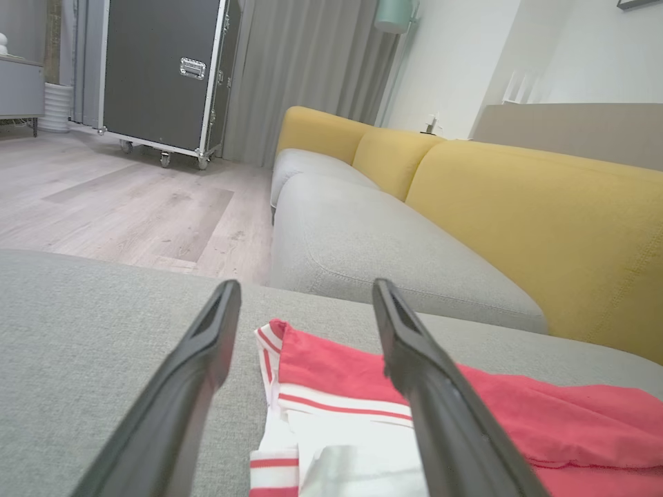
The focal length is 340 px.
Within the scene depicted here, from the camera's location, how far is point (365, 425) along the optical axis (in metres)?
0.210

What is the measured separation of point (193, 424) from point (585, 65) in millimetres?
2101

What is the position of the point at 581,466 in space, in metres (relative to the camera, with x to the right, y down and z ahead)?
(0.184, 0.161, 0.246)

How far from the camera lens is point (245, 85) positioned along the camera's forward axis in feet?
10.800

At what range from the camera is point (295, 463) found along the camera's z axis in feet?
0.566

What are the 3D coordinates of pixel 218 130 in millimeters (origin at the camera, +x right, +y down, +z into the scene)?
(-968, -1015, 2849)

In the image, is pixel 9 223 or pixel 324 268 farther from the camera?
pixel 9 223

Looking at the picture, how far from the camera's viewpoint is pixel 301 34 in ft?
10.593

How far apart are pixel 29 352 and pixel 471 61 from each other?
2359 mm

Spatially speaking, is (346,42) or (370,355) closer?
(370,355)

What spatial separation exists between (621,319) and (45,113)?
3.208 meters

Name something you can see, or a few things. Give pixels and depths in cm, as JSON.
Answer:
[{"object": "black wheeled case", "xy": [159, 68], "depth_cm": 215.6}]

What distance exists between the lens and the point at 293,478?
0.166 metres

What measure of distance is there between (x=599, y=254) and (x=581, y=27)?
151.9cm

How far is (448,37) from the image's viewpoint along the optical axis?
2.368 m

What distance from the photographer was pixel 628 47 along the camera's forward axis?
55.22 inches

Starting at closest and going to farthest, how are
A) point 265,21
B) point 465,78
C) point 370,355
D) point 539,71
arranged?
point 370,355
point 539,71
point 465,78
point 265,21

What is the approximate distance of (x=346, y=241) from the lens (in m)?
0.738
